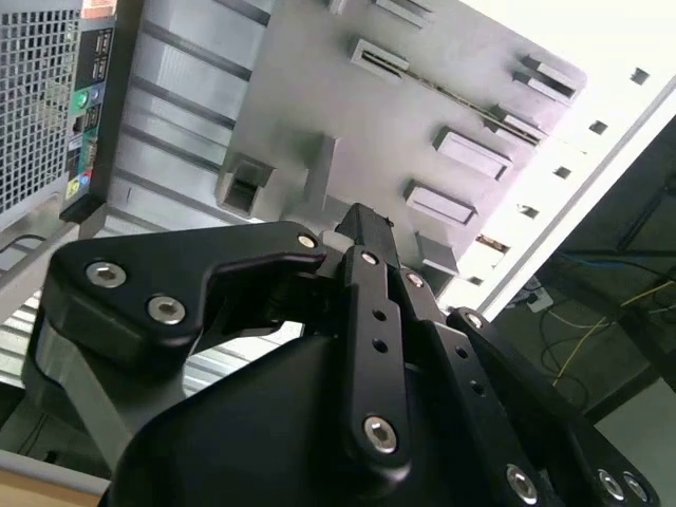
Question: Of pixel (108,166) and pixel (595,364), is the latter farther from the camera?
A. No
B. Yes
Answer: B

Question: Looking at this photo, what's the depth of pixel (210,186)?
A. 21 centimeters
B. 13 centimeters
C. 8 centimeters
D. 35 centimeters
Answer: D

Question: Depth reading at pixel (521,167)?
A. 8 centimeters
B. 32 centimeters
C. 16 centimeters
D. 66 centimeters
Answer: B

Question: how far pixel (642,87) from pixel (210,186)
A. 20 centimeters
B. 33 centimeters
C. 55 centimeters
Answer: B

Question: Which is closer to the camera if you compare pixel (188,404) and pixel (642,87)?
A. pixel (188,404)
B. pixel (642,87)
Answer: A

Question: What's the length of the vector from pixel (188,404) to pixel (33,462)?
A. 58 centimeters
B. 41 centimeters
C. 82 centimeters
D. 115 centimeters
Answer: D

